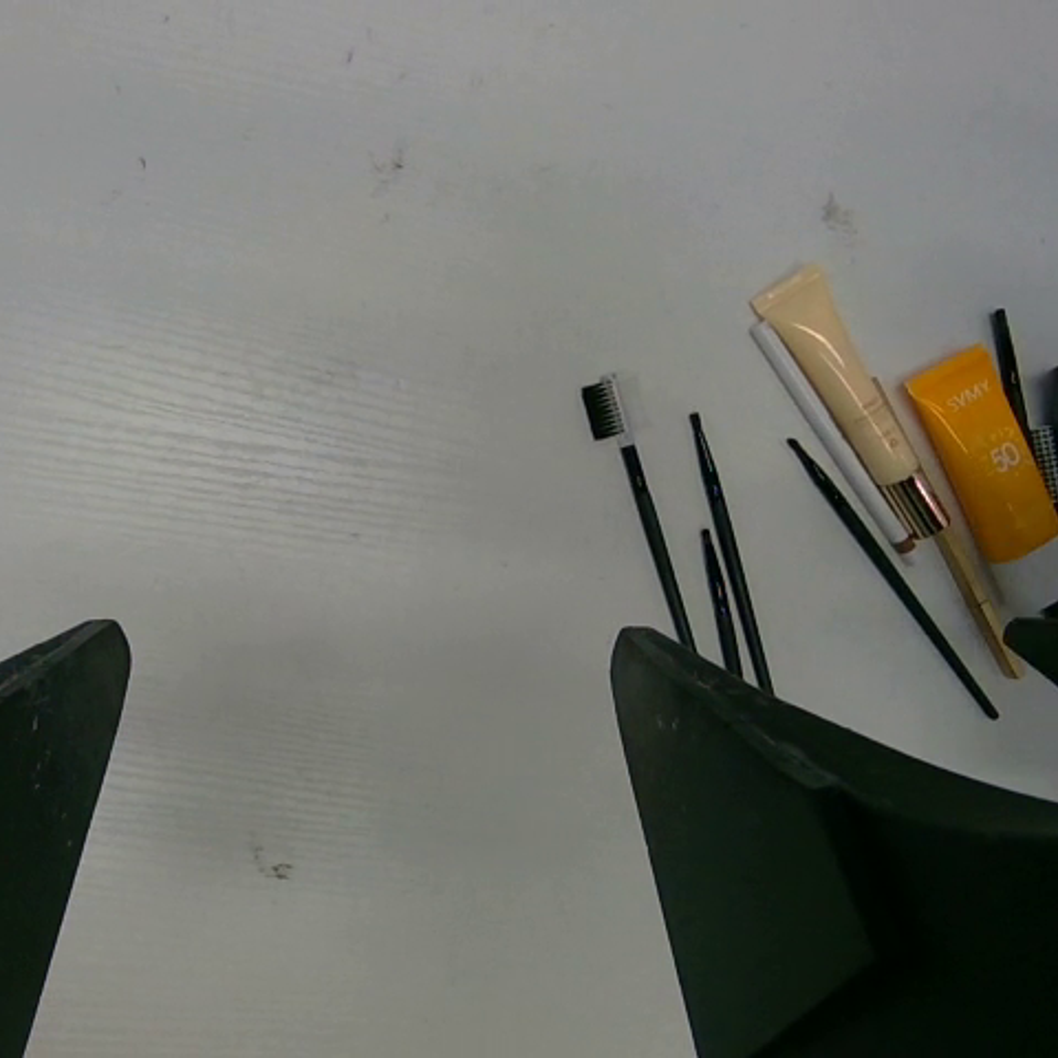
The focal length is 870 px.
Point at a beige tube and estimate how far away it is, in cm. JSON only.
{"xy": [799, 307], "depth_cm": 35.7}
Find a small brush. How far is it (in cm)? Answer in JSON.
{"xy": [609, 419], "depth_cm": 34.5}
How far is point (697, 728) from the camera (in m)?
0.109
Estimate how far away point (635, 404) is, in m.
0.350
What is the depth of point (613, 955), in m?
0.350
